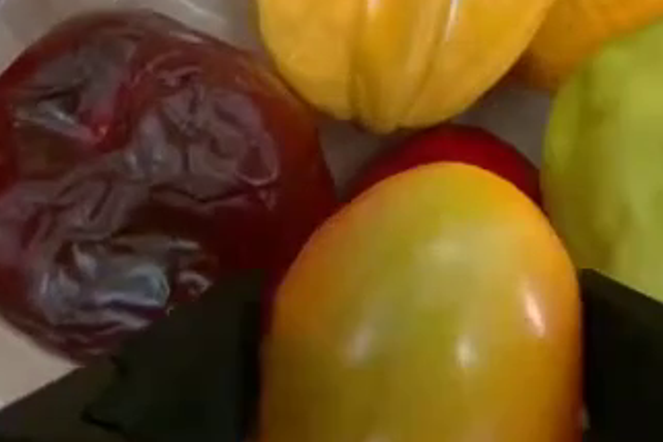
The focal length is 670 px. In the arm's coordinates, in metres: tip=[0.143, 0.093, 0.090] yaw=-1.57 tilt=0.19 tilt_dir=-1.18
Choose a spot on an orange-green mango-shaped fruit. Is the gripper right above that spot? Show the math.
Orange-green mango-shaped fruit: at (418, 362)
Where the gripper would land: (418, 294)
Offset right in the image ≈ -0.007 m
Offset up in the image ≈ 0.004 m
Image right, in the arm's axes = (cos(yaw), sin(yaw)) = (cos(-1.57), sin(-1.57)) = (0.001, -1.000)
Image up, in the arm's axes = (-sin(yaw), cos(yaw)) = (1.000, 0.001)
Move = offset right × image right + offset up × image up = -0.007 × (0.001, -1.000) + 0.004 × (1.000, 0.001) = (0.004, 0.007) m
New position = tip + move = (0.143, 0.093) + (0.004, 0.007) = (0.147, 0.100) m
Length of the move = √(0.004² + 0.007²) = 0.008 m
Lined up (within 0.02 m)? 0.008 < 0.02, so yes
